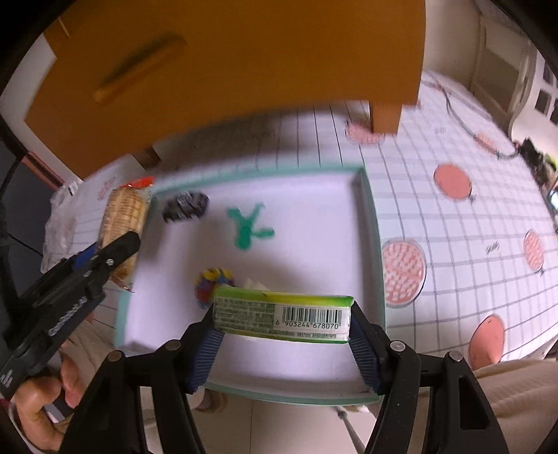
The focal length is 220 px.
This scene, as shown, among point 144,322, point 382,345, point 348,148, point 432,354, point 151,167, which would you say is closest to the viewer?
point 382,345

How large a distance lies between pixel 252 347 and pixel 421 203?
24.5cm

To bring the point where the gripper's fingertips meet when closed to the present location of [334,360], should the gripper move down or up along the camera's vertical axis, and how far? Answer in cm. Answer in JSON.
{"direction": "down", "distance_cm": 7.1}

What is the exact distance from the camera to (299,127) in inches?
12.06

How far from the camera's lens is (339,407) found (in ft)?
0.504

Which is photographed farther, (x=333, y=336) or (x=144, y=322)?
(x=144, y=322)

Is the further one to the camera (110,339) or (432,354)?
(110,339)

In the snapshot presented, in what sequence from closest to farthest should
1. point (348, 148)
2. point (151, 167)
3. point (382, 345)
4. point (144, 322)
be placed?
1. point (382, 345)
2. point (144, 322)
3. point (348, 148)
4. point (151, 167)

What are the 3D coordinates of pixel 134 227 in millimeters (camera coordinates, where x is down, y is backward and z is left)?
(-13, -163, 134)

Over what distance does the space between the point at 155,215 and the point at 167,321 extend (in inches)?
6.13

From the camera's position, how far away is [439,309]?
0.545ft

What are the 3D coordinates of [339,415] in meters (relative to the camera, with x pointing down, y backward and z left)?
(0.163, -0.150, -0.054)

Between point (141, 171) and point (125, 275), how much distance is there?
300 millimetres

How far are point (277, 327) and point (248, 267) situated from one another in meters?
0.139

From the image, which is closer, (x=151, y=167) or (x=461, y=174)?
(x=461, y=174)

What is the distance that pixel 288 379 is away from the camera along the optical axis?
0.171 m

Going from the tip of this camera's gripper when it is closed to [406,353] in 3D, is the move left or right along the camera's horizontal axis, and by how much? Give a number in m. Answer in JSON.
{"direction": "right", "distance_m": 0.048}

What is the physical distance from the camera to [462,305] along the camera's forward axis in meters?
0.159

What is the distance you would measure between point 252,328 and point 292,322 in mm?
18

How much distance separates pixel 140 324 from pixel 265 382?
175mm

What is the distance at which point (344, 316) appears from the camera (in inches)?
3.48

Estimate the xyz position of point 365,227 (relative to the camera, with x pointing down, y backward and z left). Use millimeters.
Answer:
(-15, -214, -87)

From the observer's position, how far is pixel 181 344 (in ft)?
0.247

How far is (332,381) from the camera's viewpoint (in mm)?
163

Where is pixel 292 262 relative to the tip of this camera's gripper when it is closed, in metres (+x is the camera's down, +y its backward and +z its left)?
(-0.016, -0.088, -0.009)

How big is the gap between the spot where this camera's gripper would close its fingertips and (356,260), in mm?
105

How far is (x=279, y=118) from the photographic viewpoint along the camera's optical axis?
1.066 feet
